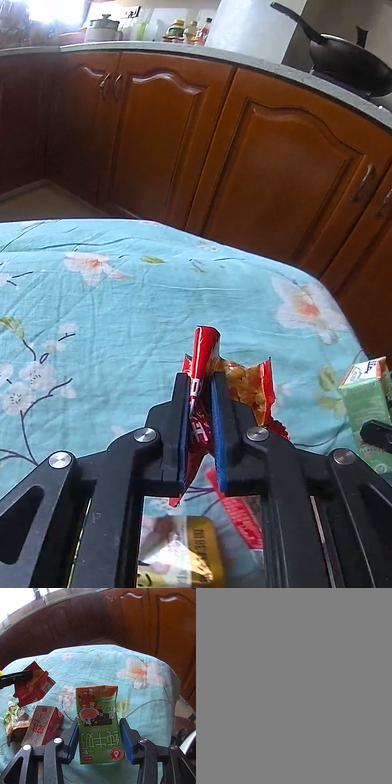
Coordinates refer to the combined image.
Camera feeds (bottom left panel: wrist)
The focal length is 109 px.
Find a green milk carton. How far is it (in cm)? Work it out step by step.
Pixel: (99, 724)
Endpoints: (78, 726), (118, 723)
Span in pixels = √((118 - 78)² + (726 - 723)²) = 40 px
Actual span ≈ 3.9 cm
Distance from the camera = focal length × actual span / span in pixels = 109 × 3.9 / 40 = 10.6 cm
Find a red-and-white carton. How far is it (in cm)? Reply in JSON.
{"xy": [43, 726], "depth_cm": 13.9}
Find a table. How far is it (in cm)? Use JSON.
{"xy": [141, 695], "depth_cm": 16.8}
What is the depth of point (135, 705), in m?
0.158
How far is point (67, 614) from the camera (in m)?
0.969
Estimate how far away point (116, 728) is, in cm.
10.2
